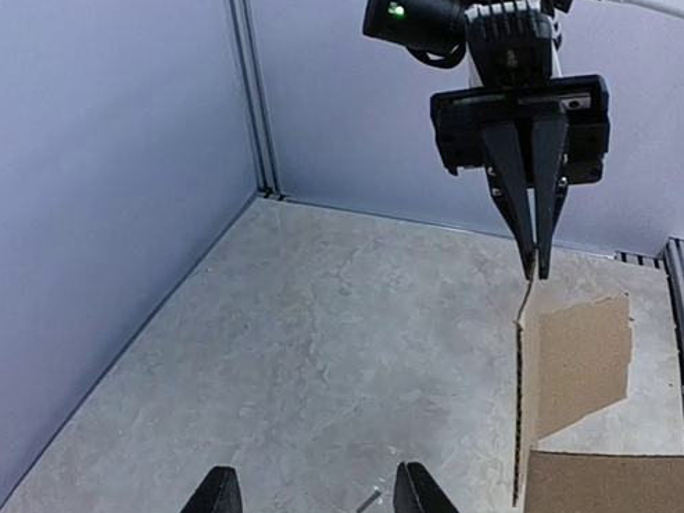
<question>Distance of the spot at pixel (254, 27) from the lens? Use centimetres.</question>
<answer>Approx. 73.7 centimetres</answer>
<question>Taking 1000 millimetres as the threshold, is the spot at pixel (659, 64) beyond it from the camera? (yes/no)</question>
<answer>No</answer>
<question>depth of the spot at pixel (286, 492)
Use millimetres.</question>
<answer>Approx. 455 millimetres</answer>
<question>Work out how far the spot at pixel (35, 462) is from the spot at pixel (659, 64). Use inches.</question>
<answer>Approx. 38.3 inches</answer>
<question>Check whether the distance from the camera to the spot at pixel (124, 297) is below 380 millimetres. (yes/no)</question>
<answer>No</answer>
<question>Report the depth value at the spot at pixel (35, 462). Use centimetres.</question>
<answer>Approx. 48.3 centimetres</answer>
